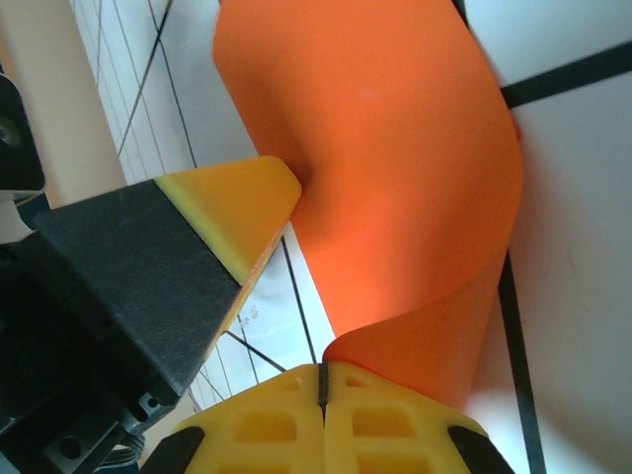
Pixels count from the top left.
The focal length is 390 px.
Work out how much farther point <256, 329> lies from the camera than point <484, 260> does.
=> My estimate is 15.3 centimetres.
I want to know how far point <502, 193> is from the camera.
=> That's 7.2 centimetres.
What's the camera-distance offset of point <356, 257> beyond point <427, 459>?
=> Depth difference is 6.1 centimetres.
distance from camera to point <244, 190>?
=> About 10.8 centimetres.
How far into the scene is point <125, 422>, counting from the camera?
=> That's 10.8 centimetres.
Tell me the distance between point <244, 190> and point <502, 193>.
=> It comes to 6.6 centimetres.
